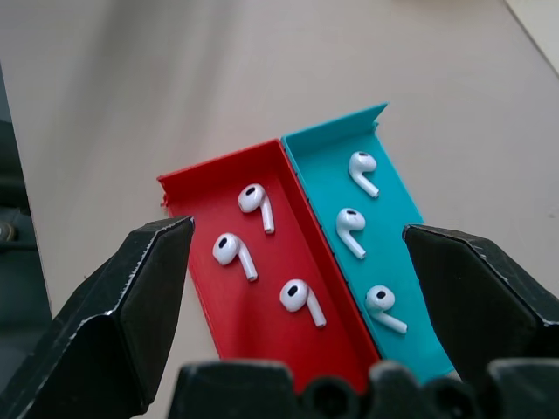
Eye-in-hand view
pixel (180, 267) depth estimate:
0.090 m
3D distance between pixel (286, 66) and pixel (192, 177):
0.122 m
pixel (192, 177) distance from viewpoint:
0.195 m
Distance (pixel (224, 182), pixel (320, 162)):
0.063 m
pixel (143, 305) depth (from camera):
0.065 m
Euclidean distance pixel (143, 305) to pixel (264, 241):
0.140 m
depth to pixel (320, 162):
0.226 m
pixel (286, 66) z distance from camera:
0.258 m
